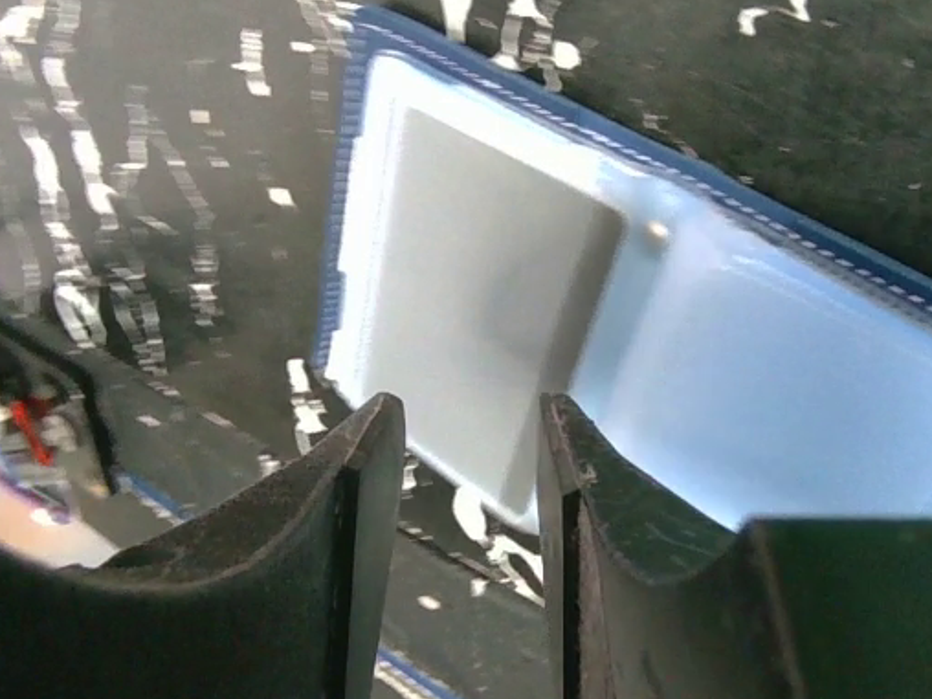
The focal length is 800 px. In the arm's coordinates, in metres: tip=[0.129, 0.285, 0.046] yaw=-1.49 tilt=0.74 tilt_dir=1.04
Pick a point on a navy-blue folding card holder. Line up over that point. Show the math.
Navy-blue folding card holder: pixel (554, 261)
Where the gripper would land: (538, 356)
Error right in the picture ≈ 0.004 m
Error up in the picture ≈ 0.022 m
Picture right, in the arm's axes = (cos(yaw), sin(yaw)) = (cos(-1.49), sin(-1.49)) = (0.081, -0.997)
Picture up, in the arm's axes = (-sin(yaw), cos(yaw)) = (0.997, 0.081)
Move = error right × picture right + error up × picture up = 0.004 × (0.081, -0.997) + 0.022 × (0.997, 0.081) = (0.022, -0.002) m
Target = tip + move = (0.129, 0.285) + (0.022, -0.002) = (0.151, 0.283) m
Distance to move = √(0.022² + (-0.002)²) = 0.022 m
Already lined up (within 0.02 m)? 0.022 ≥ 0.02, so no
